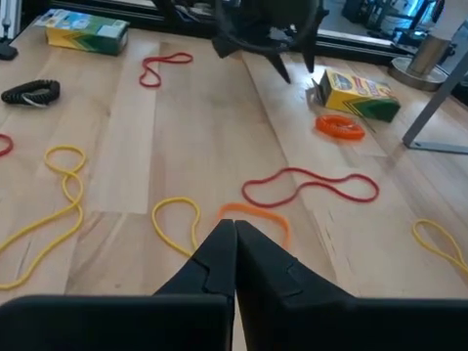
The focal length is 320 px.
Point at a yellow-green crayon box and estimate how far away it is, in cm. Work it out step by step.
Location: (361, 97)
Edges: (319, 86), (399, 106)
Apparent span = √((399 - 319)² + (106 - 86)²) = 82 px
Physical span ≈ 10.9 cm
Depth = focal length × physical span / apparent span = 320 × 10.9 / 82 = 42.5 cm
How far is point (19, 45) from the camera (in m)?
0.42
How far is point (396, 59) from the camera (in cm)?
60.5
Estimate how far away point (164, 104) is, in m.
0.37
